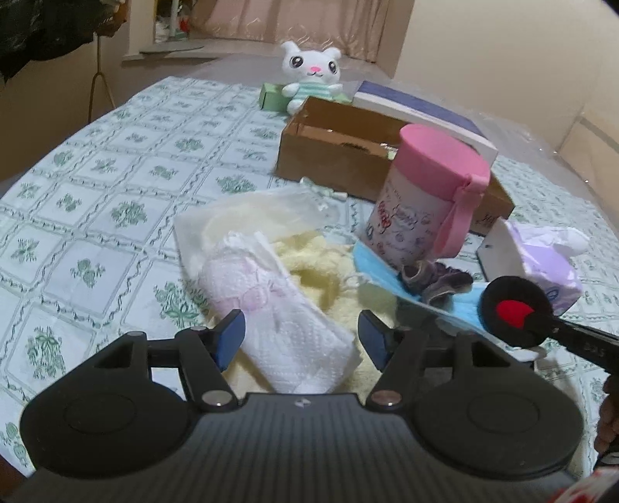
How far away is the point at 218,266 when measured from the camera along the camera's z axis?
0.615 ft

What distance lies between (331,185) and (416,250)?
6.10 inches

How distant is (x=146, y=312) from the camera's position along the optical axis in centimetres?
20.3

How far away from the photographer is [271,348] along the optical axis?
0.162 meters

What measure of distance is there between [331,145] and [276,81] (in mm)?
561

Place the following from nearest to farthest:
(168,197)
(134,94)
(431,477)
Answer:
(431,477), (168,197), (134,94)

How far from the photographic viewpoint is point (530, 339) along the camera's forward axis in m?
0.205

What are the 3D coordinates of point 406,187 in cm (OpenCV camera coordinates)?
(8.7, -4.9, 22.8)

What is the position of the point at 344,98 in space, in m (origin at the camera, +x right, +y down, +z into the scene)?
(0.094, -0.326, 0.582)

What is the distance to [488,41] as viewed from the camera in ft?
3.129

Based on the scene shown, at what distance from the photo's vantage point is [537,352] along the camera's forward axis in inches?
7.56

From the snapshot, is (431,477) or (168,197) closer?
(431,477)

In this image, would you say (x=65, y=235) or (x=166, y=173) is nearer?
(x=65, y=235)

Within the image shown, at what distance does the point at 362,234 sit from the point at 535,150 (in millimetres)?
1284

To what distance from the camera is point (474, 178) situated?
0.616 ft

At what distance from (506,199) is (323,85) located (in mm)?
394

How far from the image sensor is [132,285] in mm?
216

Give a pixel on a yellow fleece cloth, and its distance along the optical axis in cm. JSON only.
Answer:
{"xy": [310, 263], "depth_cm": 23.5}
